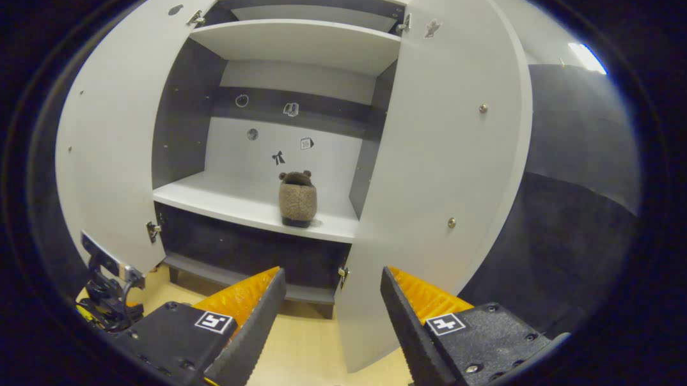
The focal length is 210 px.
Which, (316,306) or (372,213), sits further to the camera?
(316,306)

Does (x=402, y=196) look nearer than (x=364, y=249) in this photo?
Yes

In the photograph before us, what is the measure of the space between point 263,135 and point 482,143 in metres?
0.59

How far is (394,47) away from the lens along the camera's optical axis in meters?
0.32

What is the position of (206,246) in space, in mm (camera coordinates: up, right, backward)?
(-172, -384, -467)

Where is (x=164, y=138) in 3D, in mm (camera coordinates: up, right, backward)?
(146, -414, -325)

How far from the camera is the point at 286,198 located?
355mm

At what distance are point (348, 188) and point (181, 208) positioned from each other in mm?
477

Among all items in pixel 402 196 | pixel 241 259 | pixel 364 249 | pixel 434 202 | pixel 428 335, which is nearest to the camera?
pixel 428 335

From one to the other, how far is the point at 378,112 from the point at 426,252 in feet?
1.39

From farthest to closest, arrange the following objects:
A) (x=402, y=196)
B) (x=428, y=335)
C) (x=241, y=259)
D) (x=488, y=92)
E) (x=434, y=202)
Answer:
(x=241, y=259) → (x=402, y=196) → (x=434, y=202) → (x=488, y=92) → (x=428, y=335)

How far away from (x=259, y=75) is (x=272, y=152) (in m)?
0.30

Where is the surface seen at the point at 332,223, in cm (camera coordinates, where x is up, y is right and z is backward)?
(-7.3, -2.3, -43.2)

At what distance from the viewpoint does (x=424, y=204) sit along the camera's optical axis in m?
0.19

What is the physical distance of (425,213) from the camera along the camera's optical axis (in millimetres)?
188

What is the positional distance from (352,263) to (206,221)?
20.55 inches

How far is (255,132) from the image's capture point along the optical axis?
0.57m

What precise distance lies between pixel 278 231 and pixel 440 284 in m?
0.30

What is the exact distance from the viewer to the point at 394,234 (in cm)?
24.0

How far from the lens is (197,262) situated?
0.40 metres

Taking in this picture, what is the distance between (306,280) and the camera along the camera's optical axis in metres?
0.47

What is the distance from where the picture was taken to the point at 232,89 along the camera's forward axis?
511 mm

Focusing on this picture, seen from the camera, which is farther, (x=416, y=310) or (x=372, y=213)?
(x=372, y=213)
